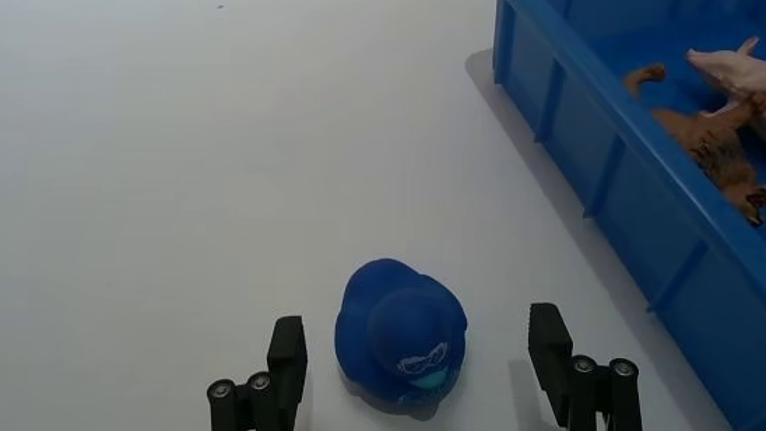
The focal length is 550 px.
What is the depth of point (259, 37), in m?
0.34
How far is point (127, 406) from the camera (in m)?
0.20
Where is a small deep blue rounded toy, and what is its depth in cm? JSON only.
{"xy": [401, 332], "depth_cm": 16.3}
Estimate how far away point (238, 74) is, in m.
0.31
